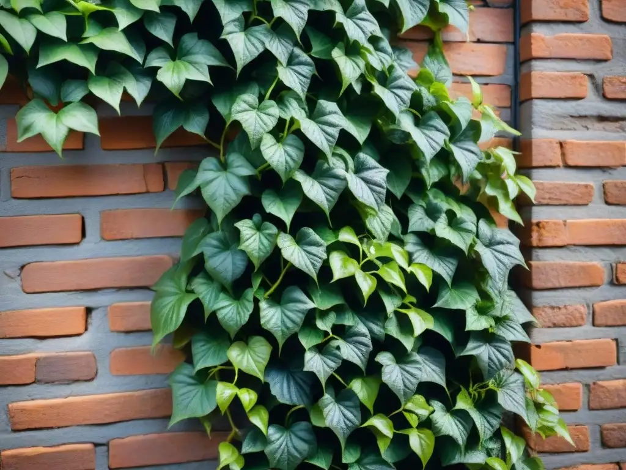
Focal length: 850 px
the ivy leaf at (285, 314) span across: 2.5 inches
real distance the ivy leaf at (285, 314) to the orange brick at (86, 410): 11.6 inches
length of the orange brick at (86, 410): 8.4 inches
